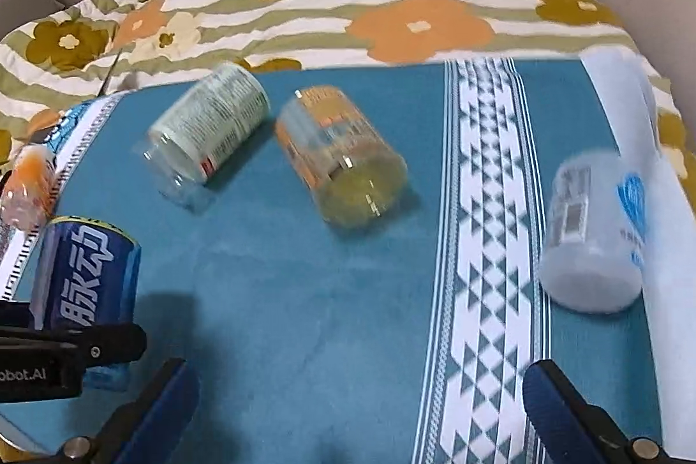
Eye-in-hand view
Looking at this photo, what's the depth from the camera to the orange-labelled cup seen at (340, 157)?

Close to 21.3 centimeters.

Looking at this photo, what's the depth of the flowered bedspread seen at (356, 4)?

Close to 76.8 centimeters.

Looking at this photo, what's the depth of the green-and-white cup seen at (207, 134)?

Close to 26.2 centimeters.

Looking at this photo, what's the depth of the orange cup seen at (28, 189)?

Close to 28.8 centimeters.

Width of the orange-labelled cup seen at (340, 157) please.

Around 5.2 centimeters across.

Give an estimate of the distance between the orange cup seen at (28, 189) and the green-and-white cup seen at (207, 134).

Roughly 22.5 centimeters.

